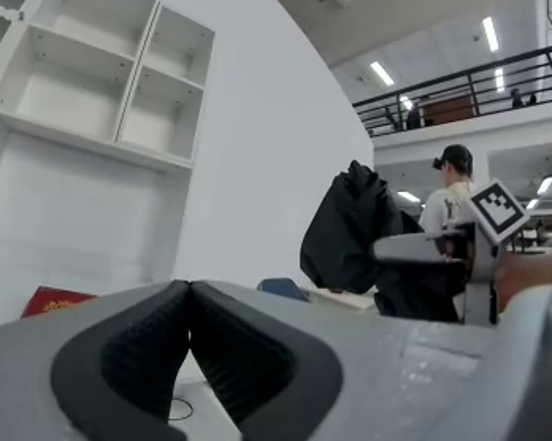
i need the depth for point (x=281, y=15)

58.4 in.

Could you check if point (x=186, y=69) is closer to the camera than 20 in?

No.

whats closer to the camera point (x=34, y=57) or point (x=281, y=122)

Point (x=34, y=57).

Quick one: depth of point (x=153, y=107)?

34.1 in.

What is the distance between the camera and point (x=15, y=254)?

21.6 in.

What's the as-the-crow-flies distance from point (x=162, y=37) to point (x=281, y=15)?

45.8 in.

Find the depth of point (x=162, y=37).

31.4 in.

